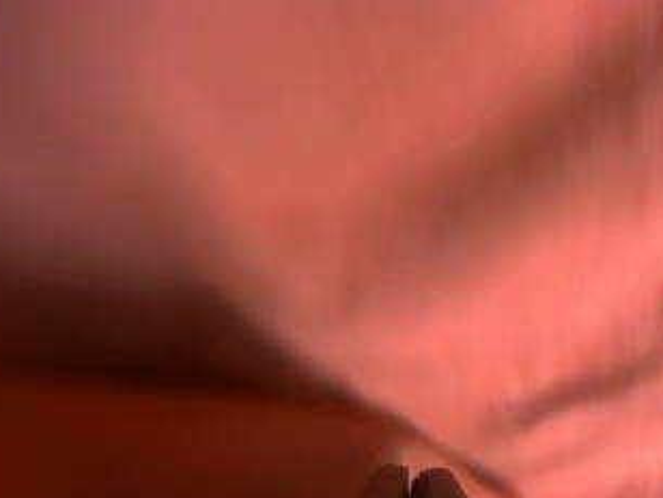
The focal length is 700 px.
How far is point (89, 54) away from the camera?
8.2 cm

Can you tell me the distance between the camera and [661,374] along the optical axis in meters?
0.10

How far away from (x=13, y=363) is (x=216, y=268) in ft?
0.12

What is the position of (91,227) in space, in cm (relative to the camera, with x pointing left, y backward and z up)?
(3.1, -9.4, 0.3)

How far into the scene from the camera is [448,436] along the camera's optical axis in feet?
0.37

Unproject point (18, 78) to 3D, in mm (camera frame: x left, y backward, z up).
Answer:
(36, -84, 20)

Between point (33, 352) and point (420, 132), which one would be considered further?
point (33, 352)

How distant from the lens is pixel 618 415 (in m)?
0.10

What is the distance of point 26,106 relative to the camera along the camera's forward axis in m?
0.09

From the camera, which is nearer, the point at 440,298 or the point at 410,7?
the point at 410,7

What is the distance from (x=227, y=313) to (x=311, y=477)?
32 mm

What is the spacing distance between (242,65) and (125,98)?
0.048 ft

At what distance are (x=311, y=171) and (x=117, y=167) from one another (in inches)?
0.94

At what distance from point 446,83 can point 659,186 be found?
0.03 m

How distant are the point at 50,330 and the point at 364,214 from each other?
4.9cm

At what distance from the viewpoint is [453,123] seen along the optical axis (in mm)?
82

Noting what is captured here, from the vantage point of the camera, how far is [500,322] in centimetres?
9.7

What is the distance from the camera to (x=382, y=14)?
0.248 ft

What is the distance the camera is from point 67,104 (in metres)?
0.09

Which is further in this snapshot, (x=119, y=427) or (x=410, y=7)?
(x=119, y=427)

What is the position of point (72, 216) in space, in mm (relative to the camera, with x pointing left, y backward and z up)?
(33, -94, 4)
